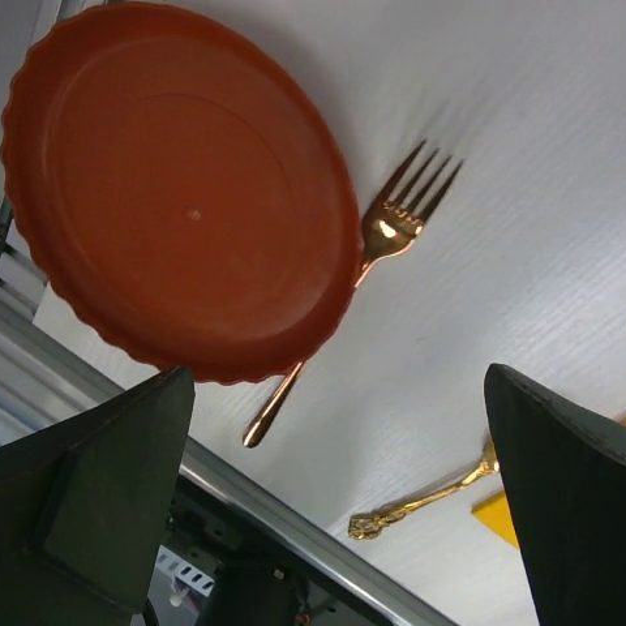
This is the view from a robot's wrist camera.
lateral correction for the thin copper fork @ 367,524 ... Right.
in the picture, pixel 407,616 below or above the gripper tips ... Below.
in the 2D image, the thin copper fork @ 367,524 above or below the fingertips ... Below.
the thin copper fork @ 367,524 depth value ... 322 millimeters.
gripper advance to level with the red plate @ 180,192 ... 114 millimeters.
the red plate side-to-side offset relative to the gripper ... Left 74 millimeters.
